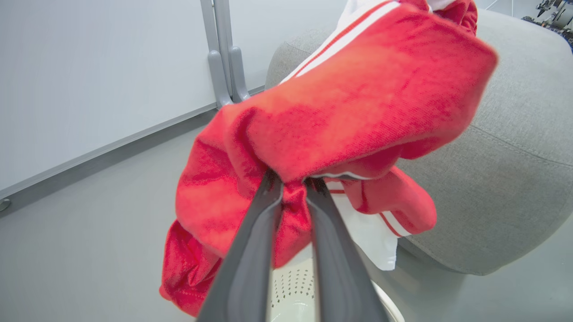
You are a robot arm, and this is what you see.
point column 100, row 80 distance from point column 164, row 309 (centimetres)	52.0
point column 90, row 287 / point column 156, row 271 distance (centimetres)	12.8
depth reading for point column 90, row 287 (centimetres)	41.3
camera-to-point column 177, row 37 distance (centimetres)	55.1
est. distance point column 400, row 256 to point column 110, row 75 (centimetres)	80.0
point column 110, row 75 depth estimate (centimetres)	49.5
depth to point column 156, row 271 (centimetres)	44.5
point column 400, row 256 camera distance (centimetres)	49.8
